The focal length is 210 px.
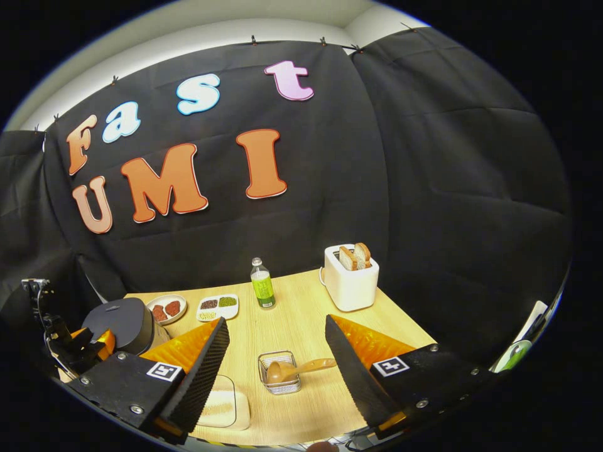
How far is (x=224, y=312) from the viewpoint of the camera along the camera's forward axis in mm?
597

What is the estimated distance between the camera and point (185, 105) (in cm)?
59.6

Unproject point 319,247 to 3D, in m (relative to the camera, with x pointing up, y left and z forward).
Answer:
(-0.108, -0.084, 0.918)

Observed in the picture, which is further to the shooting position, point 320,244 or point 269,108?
point 320,244

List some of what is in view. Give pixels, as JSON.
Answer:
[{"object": "wire chopstick holder", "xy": [282, 388]}]

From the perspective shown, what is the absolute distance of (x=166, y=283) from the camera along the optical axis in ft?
2.551

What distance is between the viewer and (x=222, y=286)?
79.9 cm

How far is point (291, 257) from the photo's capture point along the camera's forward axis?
2.947 ft

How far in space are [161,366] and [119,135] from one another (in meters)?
1.033

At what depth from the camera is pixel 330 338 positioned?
0.419ft

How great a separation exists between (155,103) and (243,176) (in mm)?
594

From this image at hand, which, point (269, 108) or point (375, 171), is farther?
point (375, 171)

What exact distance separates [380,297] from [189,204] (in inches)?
32.11

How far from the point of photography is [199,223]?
2.467 ft

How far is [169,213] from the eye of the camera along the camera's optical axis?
70.3cm

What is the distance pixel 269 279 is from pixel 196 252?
39.0cm

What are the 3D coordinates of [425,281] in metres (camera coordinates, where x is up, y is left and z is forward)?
(-0.275, -0.575, 0.761)

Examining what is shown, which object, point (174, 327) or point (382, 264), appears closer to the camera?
point (174, 327)
